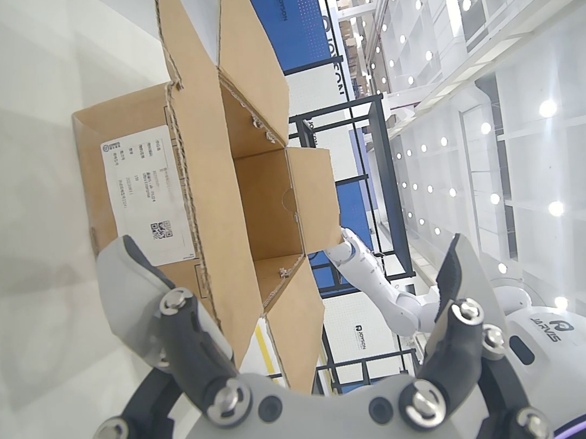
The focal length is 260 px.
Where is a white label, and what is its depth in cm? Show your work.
Pixel: (142, 195)
Endpoints: (132, 134), (161, 265)
Size in the image = sqrt((161 - 132)^2 + (265 - 134)^2) = 134 px
True size: about 12.8 cm
Distance from the camera = focal length * true size / size in the image = 260 * 12.8 / 134 = 24.8 cm
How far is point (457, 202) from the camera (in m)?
5.903
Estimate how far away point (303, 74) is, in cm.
301.3
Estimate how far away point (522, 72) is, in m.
4.072
